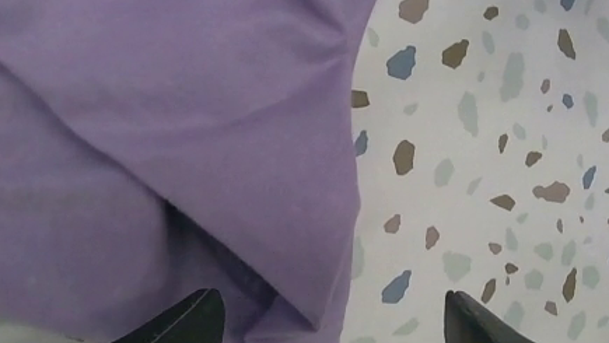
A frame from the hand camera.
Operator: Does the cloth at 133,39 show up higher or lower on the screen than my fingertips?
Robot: higher
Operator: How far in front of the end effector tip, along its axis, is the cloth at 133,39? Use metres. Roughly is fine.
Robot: 0.06 metres
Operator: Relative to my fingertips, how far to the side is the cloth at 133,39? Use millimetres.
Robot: 58 millimetres to the left
